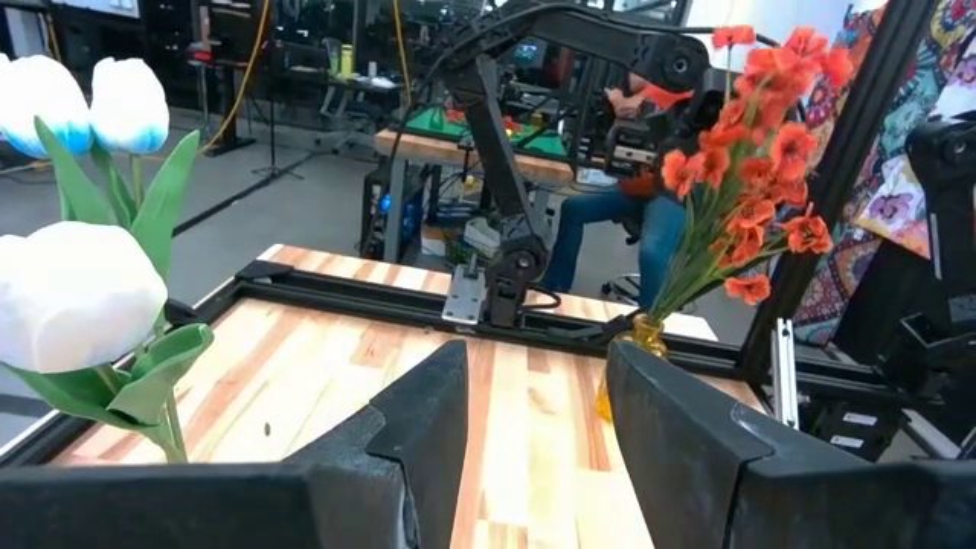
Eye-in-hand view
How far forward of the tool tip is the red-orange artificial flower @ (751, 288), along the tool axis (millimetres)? 312
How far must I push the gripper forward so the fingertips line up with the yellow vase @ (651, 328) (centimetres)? 37.8
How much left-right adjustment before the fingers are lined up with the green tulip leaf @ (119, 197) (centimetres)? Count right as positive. -20.1
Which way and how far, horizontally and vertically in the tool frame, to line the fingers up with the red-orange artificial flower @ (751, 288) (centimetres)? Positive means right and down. [21.8, 10.2]
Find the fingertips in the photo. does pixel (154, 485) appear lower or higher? lower
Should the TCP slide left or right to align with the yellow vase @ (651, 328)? right
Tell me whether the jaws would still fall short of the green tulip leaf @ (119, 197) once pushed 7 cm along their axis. yep
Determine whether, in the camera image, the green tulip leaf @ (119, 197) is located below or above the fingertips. above
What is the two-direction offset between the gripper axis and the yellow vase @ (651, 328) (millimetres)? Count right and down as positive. [157, 172]
